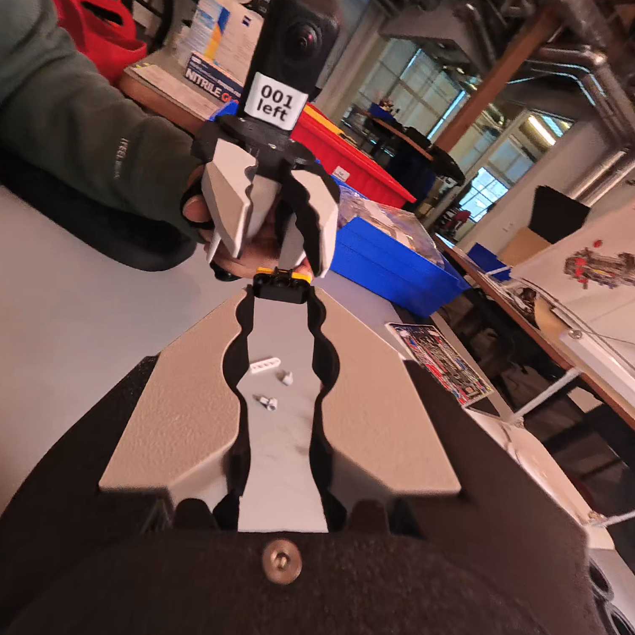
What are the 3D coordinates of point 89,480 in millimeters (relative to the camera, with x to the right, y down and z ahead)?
(-43, 31, 59)

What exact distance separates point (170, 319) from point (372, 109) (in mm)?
4213

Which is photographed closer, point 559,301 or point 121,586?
point 121,586

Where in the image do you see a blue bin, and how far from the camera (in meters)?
(396,263), 0.599 meters

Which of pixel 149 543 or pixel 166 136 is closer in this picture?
pixel 149 543

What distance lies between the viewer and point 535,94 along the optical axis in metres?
5.10

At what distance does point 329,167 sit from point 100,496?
0.88 metres

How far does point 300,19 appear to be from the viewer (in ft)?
0.67

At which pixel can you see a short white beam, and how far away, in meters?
(265, 364), 0.308 meters

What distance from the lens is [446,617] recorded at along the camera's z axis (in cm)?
4.6

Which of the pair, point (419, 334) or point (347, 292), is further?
point (419, 334)

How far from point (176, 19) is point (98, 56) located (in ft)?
16.76

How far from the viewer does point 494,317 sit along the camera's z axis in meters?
1.96

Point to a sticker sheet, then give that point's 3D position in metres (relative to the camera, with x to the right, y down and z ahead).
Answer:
(440, 364), at (0.195, 0.078, 0.583)

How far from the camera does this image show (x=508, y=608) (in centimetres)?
4.7

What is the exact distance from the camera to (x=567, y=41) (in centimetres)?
406.5

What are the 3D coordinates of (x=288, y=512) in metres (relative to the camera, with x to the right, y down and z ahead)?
(-0.021, 0.128, 0.220)

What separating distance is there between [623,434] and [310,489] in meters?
1.71

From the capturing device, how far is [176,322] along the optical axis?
28.1 cm

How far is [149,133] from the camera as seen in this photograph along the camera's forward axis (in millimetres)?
282
